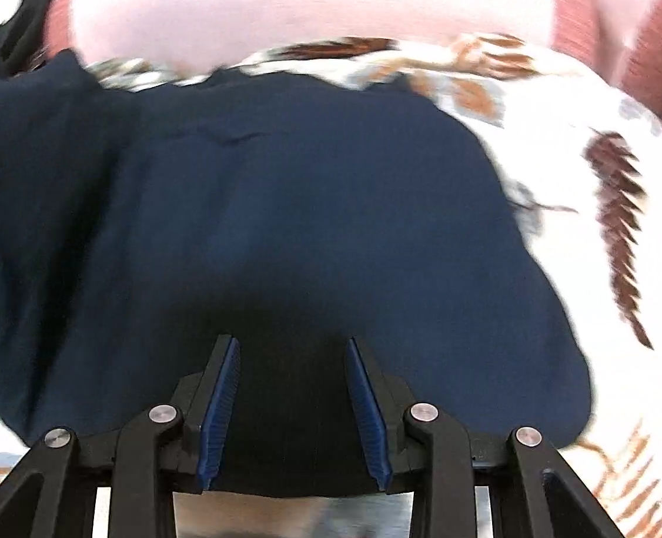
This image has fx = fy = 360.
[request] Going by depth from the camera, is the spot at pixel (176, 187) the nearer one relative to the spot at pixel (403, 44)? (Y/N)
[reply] Y
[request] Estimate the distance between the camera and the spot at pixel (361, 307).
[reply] about 5.7 inches
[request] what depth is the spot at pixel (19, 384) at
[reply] about 4.9 inches
